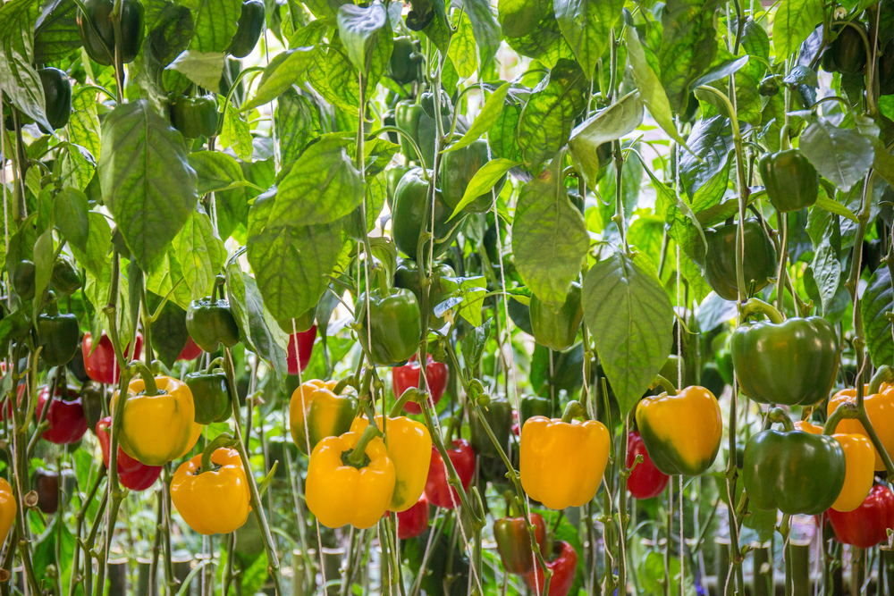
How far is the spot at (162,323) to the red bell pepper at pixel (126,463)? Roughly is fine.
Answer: Roughly 0.16m in a straight line.
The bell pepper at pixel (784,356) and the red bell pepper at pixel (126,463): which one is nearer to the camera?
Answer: The closer one is the bell pepper.
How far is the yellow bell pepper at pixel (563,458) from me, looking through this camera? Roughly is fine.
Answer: That's 0.94m.
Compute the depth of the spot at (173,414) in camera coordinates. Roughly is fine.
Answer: I'd say 0.96m.
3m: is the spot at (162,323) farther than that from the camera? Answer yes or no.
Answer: No.
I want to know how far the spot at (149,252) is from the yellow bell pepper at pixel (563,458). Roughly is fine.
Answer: Around 0.40m.
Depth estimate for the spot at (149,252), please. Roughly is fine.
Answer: It's roughly 0.79m from the lens.
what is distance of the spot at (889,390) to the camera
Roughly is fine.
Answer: Looks like 1.01m.
